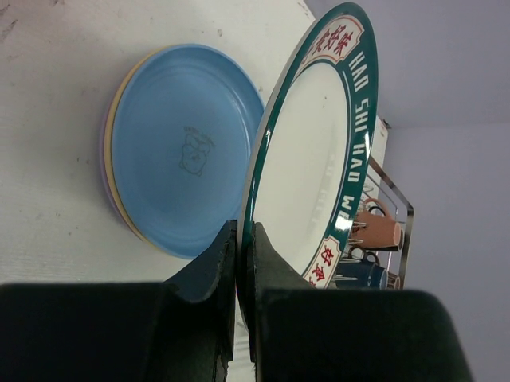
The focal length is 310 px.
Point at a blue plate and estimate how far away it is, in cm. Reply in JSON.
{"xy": [190, 111], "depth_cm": 29.9}
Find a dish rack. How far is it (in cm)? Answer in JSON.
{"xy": [395, 259], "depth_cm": 69.4}
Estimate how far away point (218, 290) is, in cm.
8.2
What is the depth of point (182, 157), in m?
0.30
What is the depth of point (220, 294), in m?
0.09
